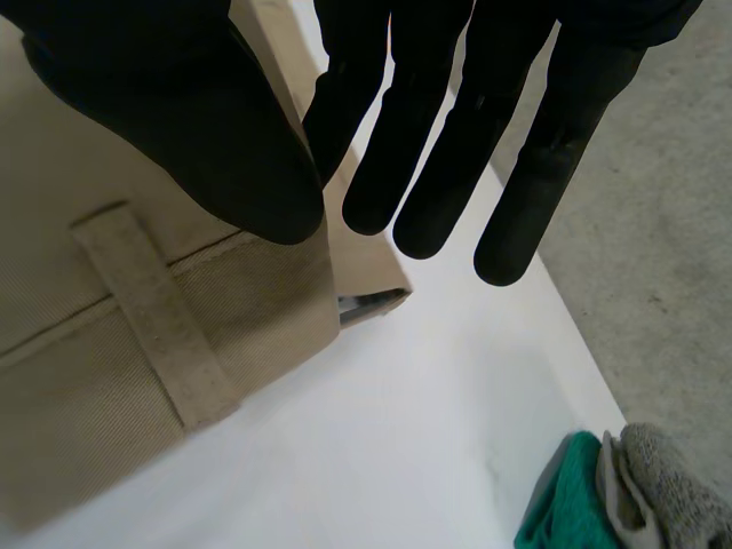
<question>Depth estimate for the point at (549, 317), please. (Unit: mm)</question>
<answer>~582 millimeters</answer>
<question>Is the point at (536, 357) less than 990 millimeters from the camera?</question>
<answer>yes</answer>
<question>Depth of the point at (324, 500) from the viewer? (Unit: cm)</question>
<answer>~22.4 centimeters</answer>
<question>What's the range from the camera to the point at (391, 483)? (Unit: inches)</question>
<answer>~10.3 inches</answer>
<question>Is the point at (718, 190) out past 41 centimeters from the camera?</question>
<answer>yes</answer>
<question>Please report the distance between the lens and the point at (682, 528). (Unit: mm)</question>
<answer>~255 millimeters</answer>
